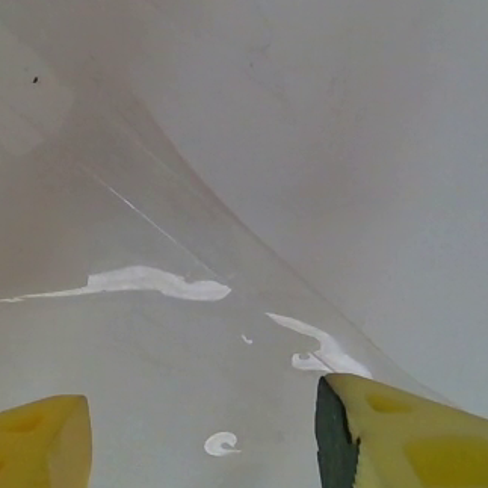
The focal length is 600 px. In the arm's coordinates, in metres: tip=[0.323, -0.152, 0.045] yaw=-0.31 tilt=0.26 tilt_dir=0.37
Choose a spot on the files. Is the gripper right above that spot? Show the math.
Files: at (127, 340)
Spot straight below the gripper: (171, 310)
Offset right in the image ≈ -0.009 m
Offset up in the image ≈ -0.007 m
Image right, in the arm's axes = (cos(yaw), sin(yaw)) = (cos(-0.31), sin(-0.31)) = (0.952, -0.305)
Image up, in the arm's axes = (-sin(yaw), cos(yaw)) = (0.305, 0.952)
Move = offset right × image right + offset up × image up = -0.009 × (0.952, -0.305) + (-0.007) × (0.305, 0.952) = (-0.011, -0.004) m
Target = tip + move = (0.323, -0.152) + (-0.011, -0.004) = (0.312, -0.156) m
Distance to move = √((-0.011)² + (-0.004)²) = 0.012 m
Lined up (within 0.02 m)? 0.012 < 0.02, so yes
